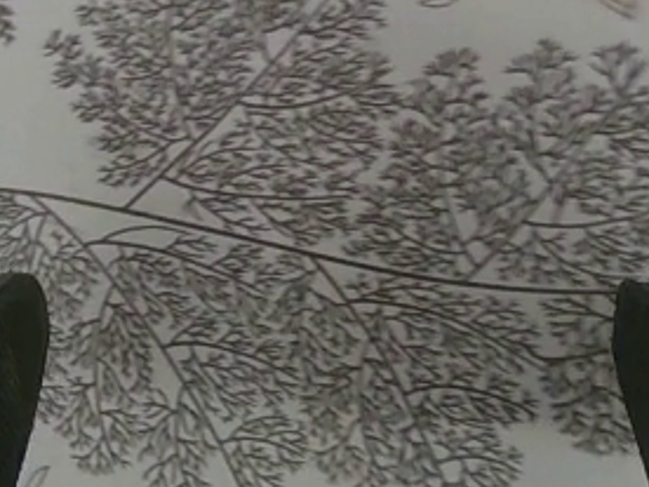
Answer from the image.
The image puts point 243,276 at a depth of 6.5 in.
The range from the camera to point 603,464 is 6.3 in.
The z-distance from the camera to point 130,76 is 6.5 in.
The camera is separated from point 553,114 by 6.1 in.
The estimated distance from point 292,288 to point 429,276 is 0.9 in.
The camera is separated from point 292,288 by 6.5 in.
